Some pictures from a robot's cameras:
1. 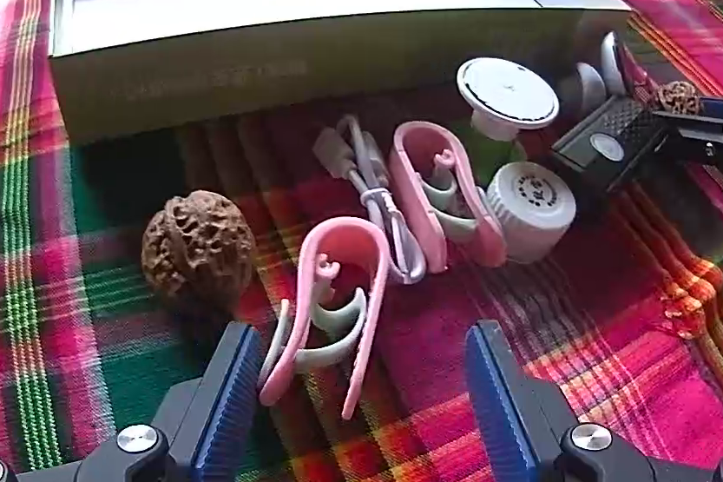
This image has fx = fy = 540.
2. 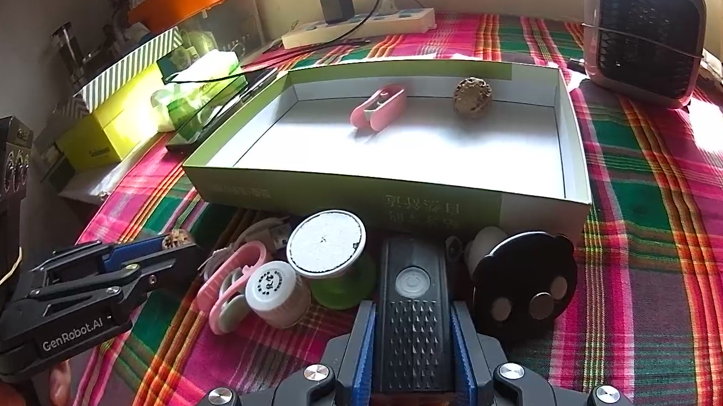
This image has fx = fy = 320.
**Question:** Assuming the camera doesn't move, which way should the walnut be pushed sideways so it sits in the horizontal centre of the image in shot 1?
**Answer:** right

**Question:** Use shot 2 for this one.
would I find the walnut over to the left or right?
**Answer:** right

